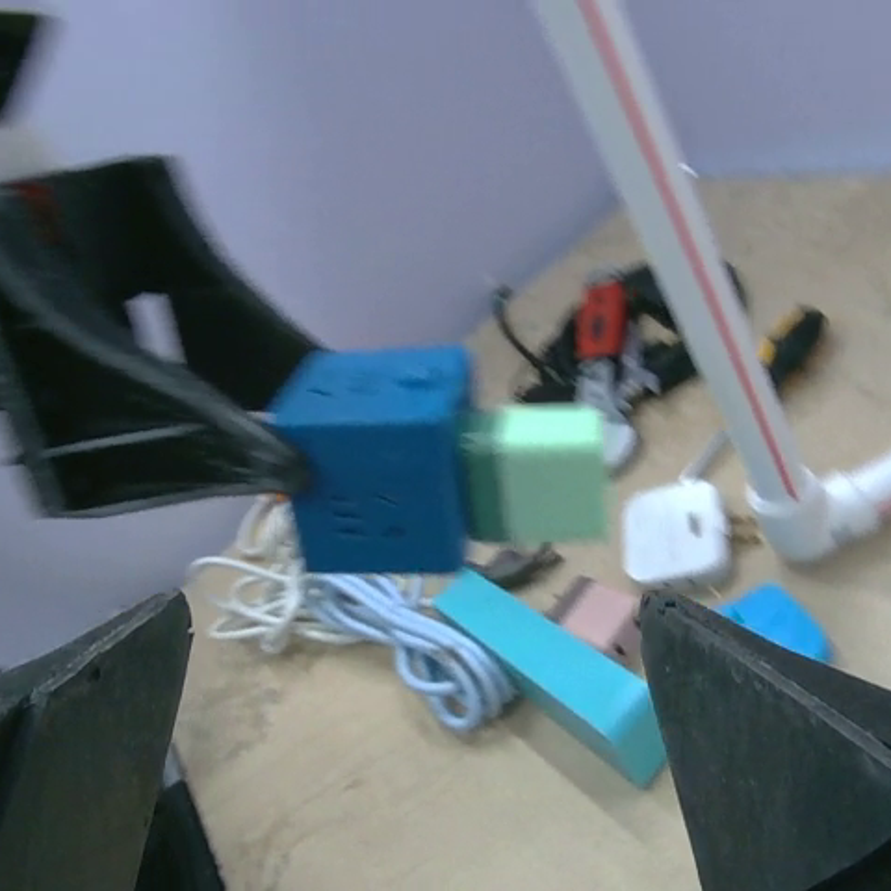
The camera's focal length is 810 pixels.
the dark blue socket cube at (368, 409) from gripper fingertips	11.0 centimeters
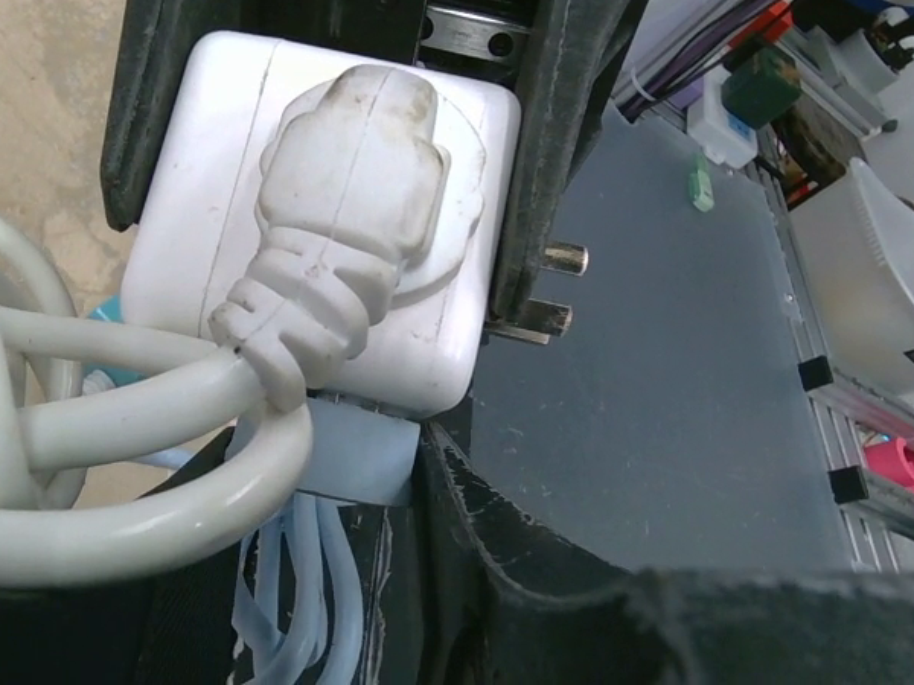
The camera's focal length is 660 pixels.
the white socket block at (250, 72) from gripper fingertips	8.0 centimeters
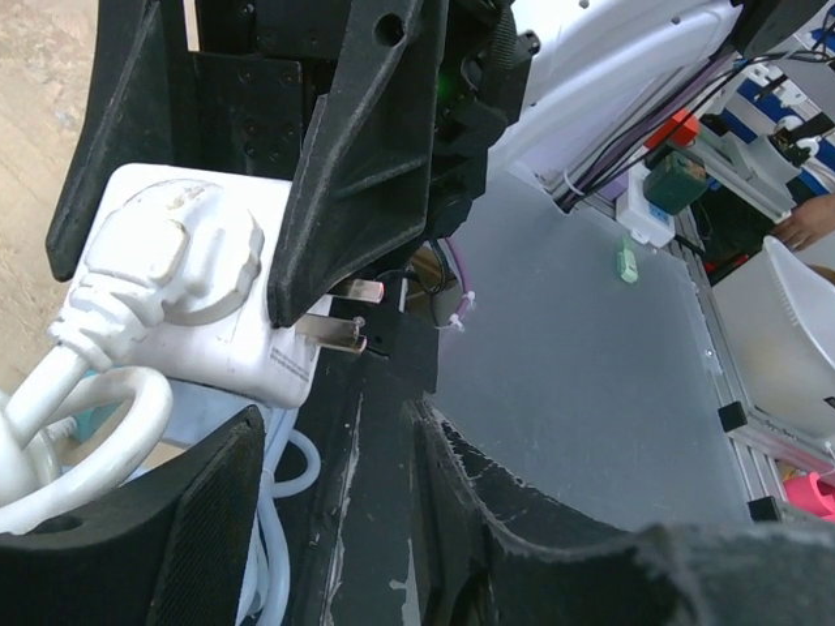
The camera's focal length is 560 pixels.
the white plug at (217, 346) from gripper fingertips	3.8 centimeters
